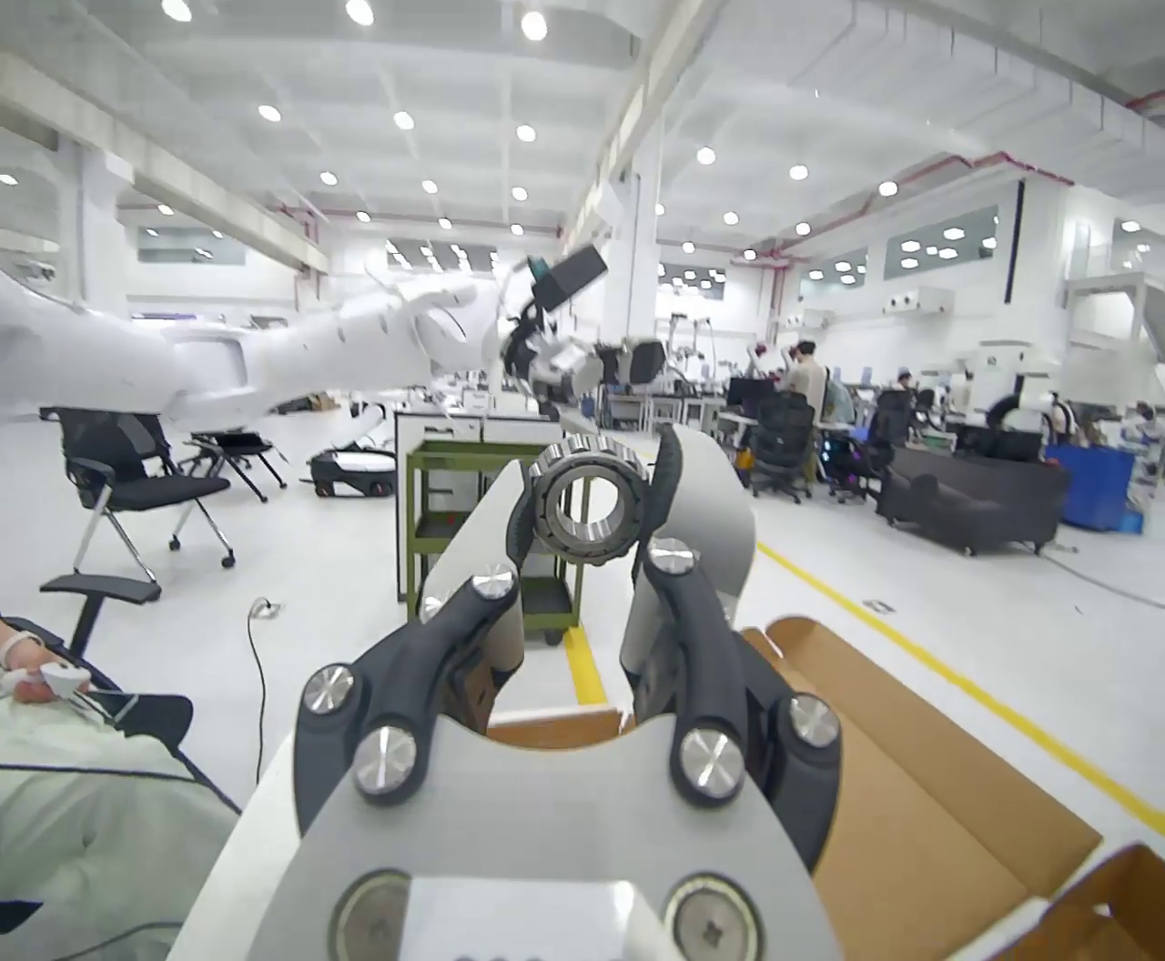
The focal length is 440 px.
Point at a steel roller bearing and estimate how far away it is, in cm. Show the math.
Pixel: (580, 455)
Edges: (578, 561), (594, 435)
Size in the image = sqrt((594 - 578)^2 + (561 - 435)^2) = 127 px
True size: about 4.0 cm
Distance = focal length * true size / size in the image = 440 * 4.0 / 127 = 13.9 cm
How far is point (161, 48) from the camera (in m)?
2.943
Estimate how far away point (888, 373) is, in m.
5.286
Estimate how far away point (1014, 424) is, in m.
2.513
